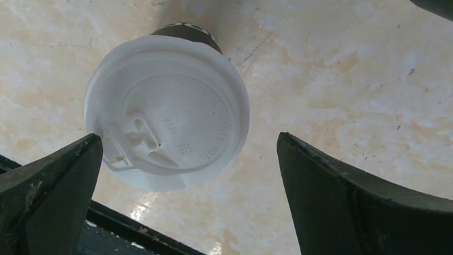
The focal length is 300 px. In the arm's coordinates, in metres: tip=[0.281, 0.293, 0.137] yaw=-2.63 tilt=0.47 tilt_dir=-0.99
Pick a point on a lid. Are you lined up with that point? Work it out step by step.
Lid: pixel (167, 100)
Spot straight below the gripper: (189, 138)
Error right in the image ≈ -0.009 m
Error up in the image ≈ 0.020 m
Image right, in the arm's axes = (cos(yaw), sin(yaw)) = (cos(-2.63), sin(-2.63)) = (-0.872, -0.490)
Image up, in the arm's axes = (-sin(yaw), cos(yaw)) = (0.490, -0.872)
Move = error right * image right + error up * image up = -0.009 * (-0.872, -0.490) + 0.020 * (0.490, -0.872) = (0.018, -0.013) m
Target = tip + move = (0.281, 0.293) + (0.018, -0.013) = (0.299, 0.280) m
Length of the move = sqrt(0.018^2 + (-0.013)^2) = 0.022 m
Lined up (within 0.02 m)? 0.022 >= 0.02, so no
